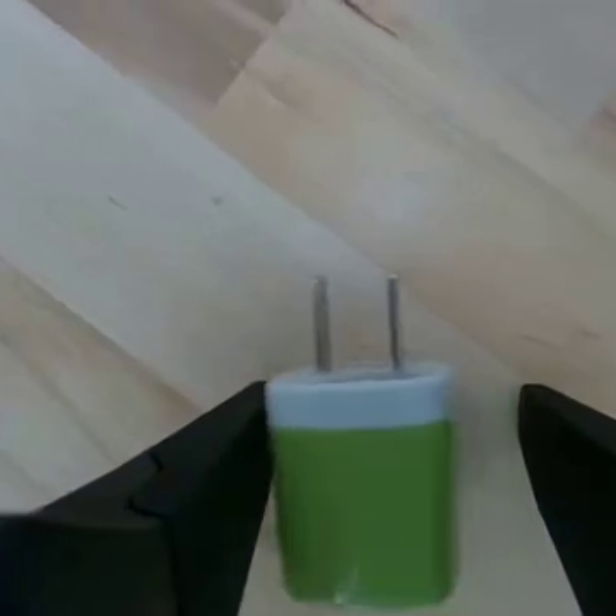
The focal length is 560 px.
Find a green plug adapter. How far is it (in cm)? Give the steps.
Position in the image: (358, 418)
Edges: (273, 445), (453, 441)
Apparent span = √((453 - 273)² + (445 - 441)²) = 180 px
Real span ≈ 2.9 cm
Depth = focal length × real span / apparent span = 560 × 2.9 / 180 = 9.0 cm
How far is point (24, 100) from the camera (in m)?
0.103
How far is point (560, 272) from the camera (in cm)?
10.2
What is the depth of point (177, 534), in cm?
6.1
